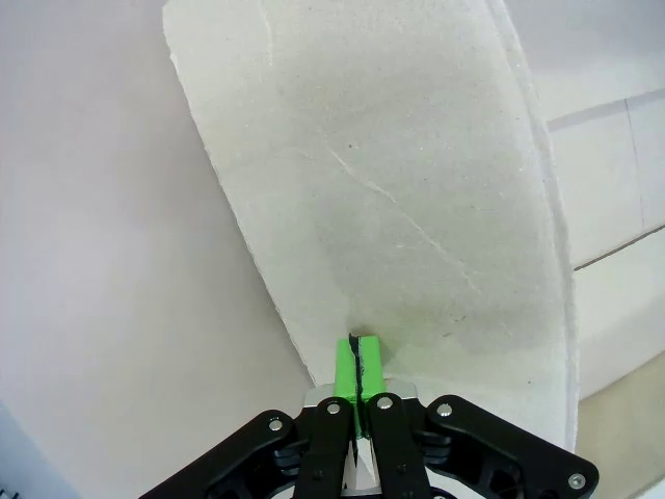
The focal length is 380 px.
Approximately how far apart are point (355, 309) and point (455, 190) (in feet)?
0.20

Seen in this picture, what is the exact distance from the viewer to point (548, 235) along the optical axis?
0.349 ft

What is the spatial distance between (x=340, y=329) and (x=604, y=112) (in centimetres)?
20.0

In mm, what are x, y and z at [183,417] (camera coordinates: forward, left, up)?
(253, 112, -124)

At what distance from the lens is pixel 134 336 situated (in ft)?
0.76

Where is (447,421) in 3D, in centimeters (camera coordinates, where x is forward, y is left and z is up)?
(9.2, -3.1, -4.5)

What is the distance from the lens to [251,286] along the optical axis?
21.5cm

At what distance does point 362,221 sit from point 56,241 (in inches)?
8.44

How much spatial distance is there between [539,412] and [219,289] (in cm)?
18.3

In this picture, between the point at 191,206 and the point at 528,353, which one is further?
the point at 191,206

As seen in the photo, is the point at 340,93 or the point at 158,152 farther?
the point at 158,152

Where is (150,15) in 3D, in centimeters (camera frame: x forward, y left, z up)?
(16.4, 10.2, 13.5)

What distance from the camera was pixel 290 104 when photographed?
4.78 inches

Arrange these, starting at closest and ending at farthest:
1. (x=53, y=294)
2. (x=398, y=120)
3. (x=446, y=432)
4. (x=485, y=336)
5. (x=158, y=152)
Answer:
(x=446, y=432)
(x=398, y=120)
(x=485, y=336)
(x=158, y=152)
(x=53, y=294)

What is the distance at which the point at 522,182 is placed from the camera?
0.10 meters

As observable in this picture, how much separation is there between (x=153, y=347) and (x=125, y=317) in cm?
2.8

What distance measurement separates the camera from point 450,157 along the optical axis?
4.32 inches

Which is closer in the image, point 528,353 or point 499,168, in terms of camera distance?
point 499,168

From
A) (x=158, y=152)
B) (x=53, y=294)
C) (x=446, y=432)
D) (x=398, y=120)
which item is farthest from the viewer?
(x=53, y=294)

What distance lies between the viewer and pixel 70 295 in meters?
0.22

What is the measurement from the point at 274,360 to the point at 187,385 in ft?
0.23

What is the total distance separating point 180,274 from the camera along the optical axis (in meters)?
0.21

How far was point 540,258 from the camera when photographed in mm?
110
